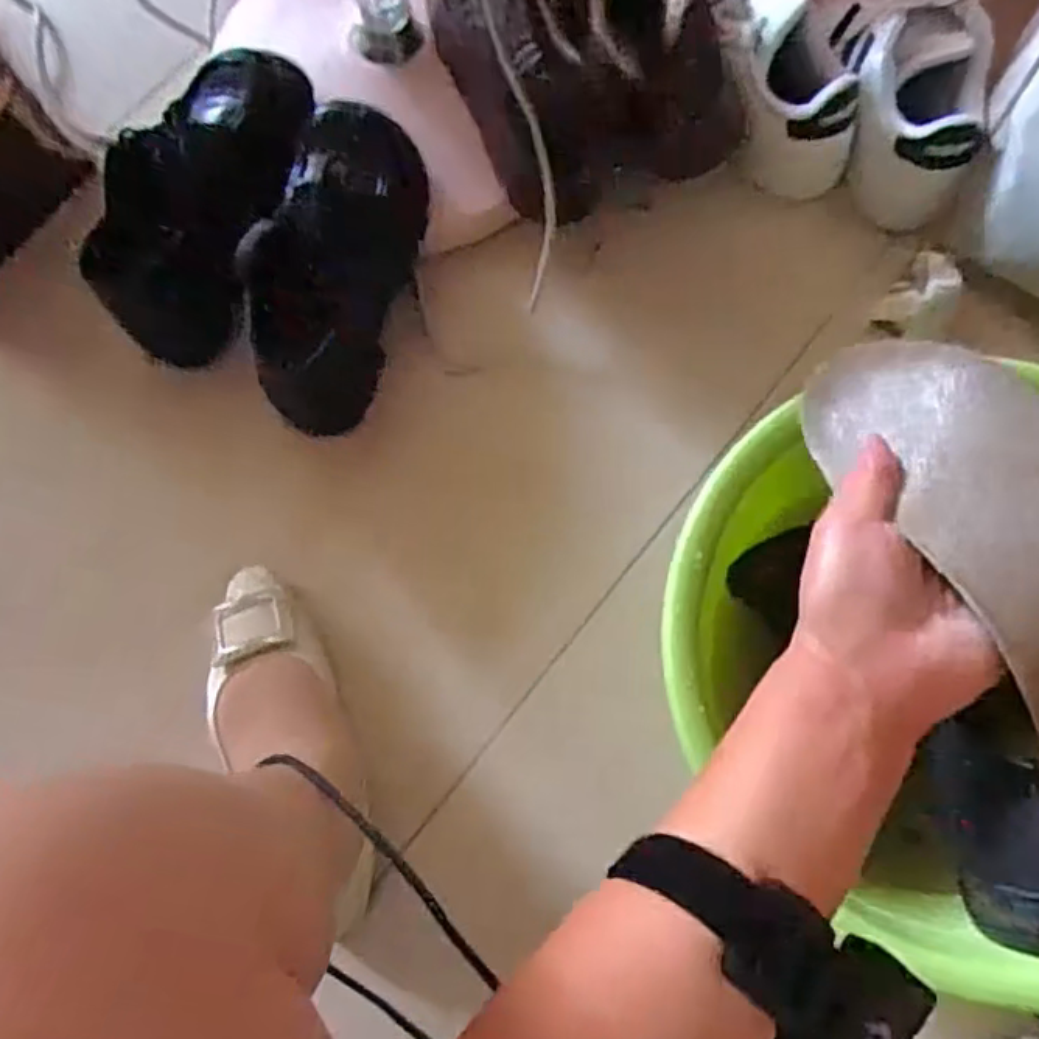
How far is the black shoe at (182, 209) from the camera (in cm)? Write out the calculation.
Edge pixels: (256, 49), (151, 357)
Physical span across the line of sight ≈ 25.8 cm
Apparent span = √((256 − 151)² + (357 − 49)²) = 325 px
Focal length ≈ 870 px
Distance = focal length × physical span / apparent span = 870 × 25.8 / 325 = 69.1 cm
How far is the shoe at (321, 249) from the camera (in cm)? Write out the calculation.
Edge pixels: (384, 113), (278, 412)
Physical span across the line of sight ≈ 24.5 cm
Apparent span = √((384 − 278)² + (412 − 113)²) = 317 px
Distance = focal length × physical span / apparent span = 870 × 24.5 / 317 = 67.2 cm
